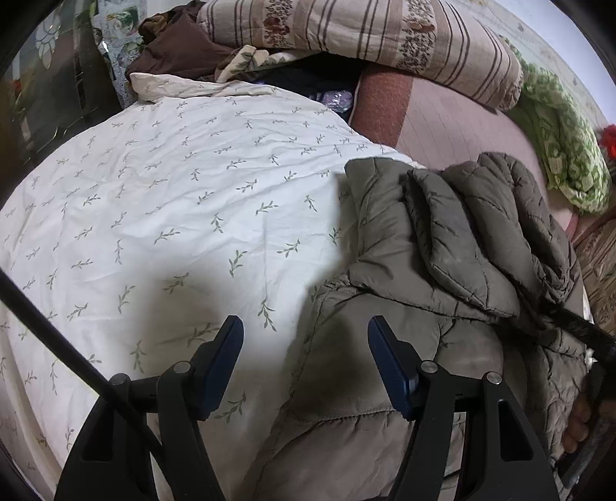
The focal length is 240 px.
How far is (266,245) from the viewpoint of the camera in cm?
21.2

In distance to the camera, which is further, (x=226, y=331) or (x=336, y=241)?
(x=336, y=241)

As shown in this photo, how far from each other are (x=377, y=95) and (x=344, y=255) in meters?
0.391

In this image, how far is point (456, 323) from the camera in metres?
0.172

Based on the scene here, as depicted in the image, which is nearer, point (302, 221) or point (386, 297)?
point (386, 297)

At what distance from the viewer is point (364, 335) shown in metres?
0.148

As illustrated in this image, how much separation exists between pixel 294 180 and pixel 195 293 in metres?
0.180

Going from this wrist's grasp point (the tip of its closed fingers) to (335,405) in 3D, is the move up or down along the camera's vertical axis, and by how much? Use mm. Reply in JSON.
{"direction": "down", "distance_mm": 49}

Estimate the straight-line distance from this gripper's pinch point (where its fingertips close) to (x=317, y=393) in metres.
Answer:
0.044

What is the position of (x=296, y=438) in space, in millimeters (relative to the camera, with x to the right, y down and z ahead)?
(-5, 98, 102)

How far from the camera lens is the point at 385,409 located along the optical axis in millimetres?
120

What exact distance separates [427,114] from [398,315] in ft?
1.417

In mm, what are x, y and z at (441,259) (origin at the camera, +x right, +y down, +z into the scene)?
(100, 1, 155)

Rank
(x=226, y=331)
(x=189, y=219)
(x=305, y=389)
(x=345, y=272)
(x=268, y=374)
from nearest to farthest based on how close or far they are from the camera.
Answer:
(x=226, y=331) → (x=305, y=389) → (x=268, y=374) → (x=345, y=272) → (x=189, y=219)

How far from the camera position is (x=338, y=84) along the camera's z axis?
442mm

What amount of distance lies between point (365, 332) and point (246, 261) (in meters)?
0.113

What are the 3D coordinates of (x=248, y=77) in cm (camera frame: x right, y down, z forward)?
(-12.9, -40.2, 40.4)

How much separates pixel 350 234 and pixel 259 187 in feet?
0.376

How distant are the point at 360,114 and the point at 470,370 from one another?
1.630ft

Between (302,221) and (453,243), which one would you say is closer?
(453,243)

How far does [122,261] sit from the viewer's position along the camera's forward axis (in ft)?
0.556

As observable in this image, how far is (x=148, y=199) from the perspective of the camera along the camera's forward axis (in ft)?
0.724

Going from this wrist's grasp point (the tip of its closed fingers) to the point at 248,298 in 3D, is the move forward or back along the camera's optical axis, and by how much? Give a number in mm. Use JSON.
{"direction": "forward", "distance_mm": 48}

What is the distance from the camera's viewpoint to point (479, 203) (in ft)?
0.594

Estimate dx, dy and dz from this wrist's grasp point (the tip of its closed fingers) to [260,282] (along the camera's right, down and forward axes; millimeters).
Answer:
(-37, -15, 59)

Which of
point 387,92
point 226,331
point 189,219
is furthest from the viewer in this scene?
point 387,92

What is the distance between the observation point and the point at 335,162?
1.072 feet
